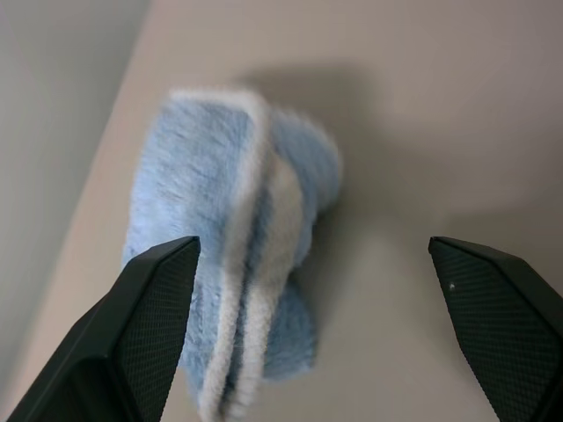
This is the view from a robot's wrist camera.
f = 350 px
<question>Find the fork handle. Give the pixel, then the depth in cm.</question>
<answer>no fork handle in view</answer>
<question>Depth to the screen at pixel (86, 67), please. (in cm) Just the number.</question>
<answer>not in the image</answer>
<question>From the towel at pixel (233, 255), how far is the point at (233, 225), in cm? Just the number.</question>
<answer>0.8</answer>
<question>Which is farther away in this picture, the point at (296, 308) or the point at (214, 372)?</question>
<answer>point at (296, 308)</answer>
